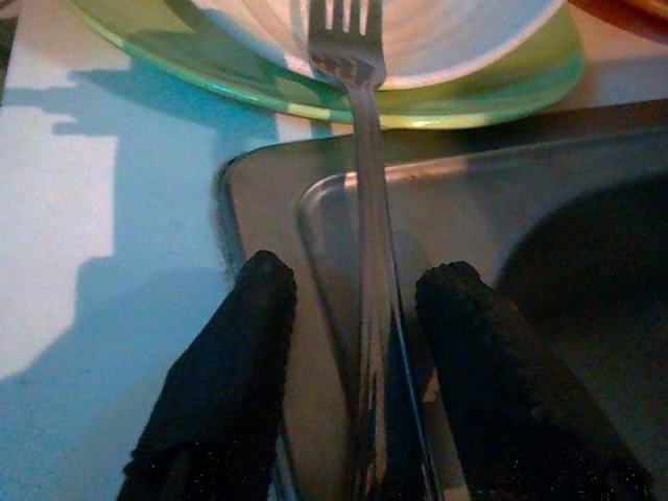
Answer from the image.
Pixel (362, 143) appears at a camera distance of 12.7 centimetres.
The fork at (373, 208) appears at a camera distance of 11.9 centimetres.
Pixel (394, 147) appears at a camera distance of 14.0 centimetres.
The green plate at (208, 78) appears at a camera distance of 13.2 centimetres.
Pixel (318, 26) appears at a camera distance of 15.1 centimetres.
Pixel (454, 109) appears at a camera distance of 13.6 centimetres.
